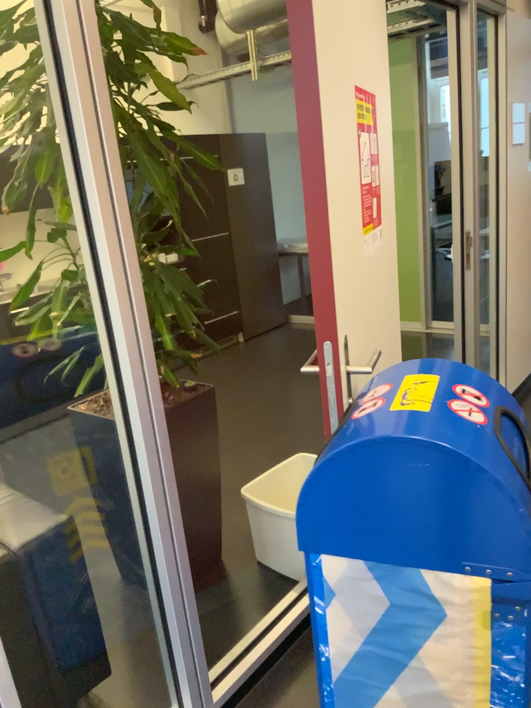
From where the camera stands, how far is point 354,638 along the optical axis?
1.04 meters

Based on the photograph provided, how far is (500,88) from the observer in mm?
3057

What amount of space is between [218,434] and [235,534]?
0.39 m

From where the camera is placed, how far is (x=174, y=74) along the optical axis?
1849mm

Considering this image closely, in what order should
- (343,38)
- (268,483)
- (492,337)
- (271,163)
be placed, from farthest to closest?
1. (492,337)
2. (268,483)
3. (271,163)
4. (343,38)

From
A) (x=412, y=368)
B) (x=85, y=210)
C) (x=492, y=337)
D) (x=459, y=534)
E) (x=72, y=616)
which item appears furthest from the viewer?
(x=492, y=337)

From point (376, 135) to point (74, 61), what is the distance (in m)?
0.77

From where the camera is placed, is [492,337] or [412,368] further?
[492,337]

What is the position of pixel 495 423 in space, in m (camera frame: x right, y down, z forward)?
(0.40, 0.13, 1.02)

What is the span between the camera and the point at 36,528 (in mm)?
1601

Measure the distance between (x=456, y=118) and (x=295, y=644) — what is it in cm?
229

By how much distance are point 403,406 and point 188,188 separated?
3.72 feet

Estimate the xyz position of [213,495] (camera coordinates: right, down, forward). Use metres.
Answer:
(-0.19, 0.56, 2.22)

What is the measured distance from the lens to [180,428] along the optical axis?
2197 mm

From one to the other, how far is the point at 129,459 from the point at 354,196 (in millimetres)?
841

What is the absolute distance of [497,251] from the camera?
10.6ft

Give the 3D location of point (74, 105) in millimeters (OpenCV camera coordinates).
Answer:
(-390, -496, 1217)

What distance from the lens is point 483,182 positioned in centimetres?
313

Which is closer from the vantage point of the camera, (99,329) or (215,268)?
(99,329)

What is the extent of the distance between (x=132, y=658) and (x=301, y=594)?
0.60m

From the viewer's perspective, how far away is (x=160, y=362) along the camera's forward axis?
205 cm

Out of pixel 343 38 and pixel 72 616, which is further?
pixel 72 616

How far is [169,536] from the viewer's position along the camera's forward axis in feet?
4.76
